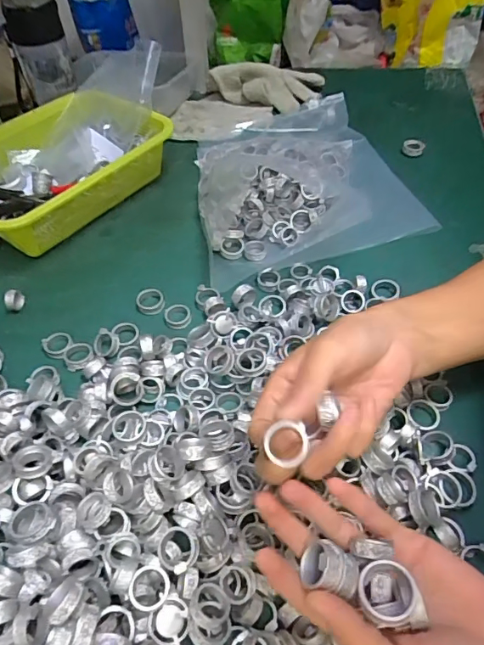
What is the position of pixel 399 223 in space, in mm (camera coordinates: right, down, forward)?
(183, -115, 558)

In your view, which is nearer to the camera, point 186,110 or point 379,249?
point 379,249

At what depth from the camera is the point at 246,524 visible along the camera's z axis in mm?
341

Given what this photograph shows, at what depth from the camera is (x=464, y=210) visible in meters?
0.60

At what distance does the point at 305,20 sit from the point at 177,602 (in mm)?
1651

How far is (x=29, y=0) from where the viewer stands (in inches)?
25.35

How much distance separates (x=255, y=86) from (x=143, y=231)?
0.34 metres

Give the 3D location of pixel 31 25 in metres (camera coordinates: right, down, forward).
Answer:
(-0.275, -0.389, 0.627)

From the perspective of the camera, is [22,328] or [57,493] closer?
[57,493]

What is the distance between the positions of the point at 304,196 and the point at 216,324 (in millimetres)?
213

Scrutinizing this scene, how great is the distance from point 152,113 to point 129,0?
6.224 ft

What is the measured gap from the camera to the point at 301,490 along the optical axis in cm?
26.1

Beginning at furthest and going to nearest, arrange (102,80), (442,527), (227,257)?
(102,80) > (227,257) > (442,527)

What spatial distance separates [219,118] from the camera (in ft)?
2.47

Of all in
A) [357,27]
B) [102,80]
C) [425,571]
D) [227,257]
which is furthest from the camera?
[357,27]

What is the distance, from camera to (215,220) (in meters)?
0.56

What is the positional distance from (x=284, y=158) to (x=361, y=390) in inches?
15.66

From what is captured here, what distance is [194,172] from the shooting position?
667 millimetres

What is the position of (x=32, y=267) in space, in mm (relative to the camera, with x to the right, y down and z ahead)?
(-241, -63, 551)

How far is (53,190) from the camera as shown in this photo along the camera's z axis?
587 mm

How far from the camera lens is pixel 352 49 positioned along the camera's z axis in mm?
1567

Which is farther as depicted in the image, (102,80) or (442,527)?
(102,80)

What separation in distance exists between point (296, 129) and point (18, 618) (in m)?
0.65
